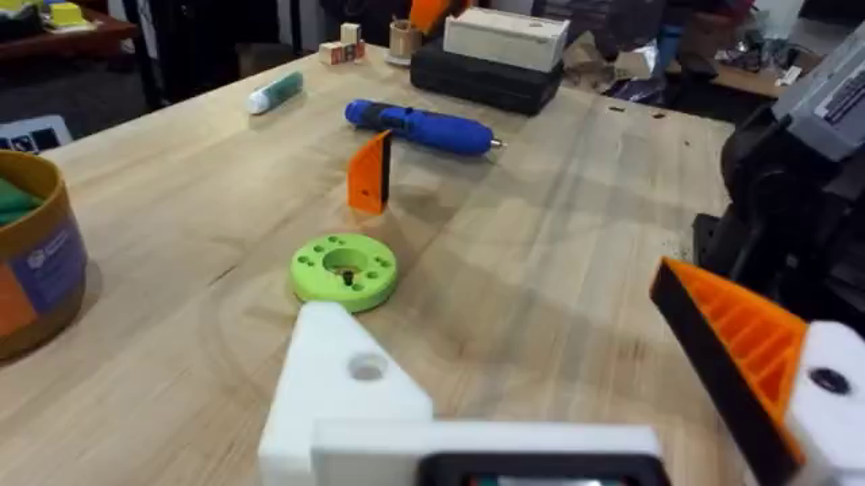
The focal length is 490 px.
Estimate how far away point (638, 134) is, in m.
0.78
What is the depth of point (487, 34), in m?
0.79
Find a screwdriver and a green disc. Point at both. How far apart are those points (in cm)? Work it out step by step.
Screwdriver: at (454, 134), depth: about 62.5 cm
Green disc: at (343, 263), depth: about 43.3 cm
Difference across the image: about 19.2 cm
Depth difference = 62.5 - 43.3 = 19.2 cm
Distance = sqrt(difference across the image^2 + depth difference^2) = sqrt(19.2^2 + 19.2^2) = 27.2 cm
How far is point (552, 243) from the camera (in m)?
0.50
